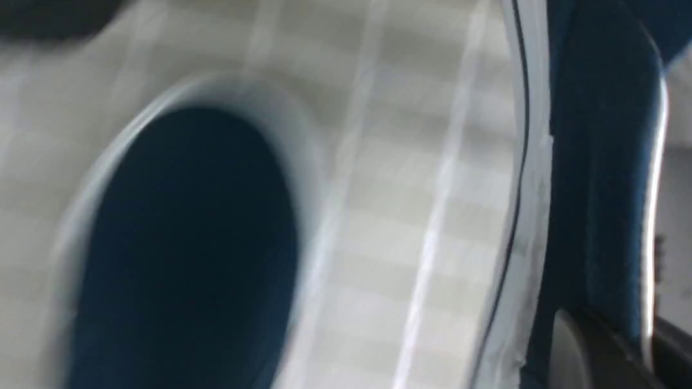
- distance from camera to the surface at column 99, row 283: 25.5 centimeters
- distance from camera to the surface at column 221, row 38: 27.1 centimeters
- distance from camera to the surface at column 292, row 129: 27.2 centimeters
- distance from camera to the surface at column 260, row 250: 26.6 centimeters
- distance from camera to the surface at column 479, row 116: 28.3 centimeters
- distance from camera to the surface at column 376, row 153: 27.6 centimeters
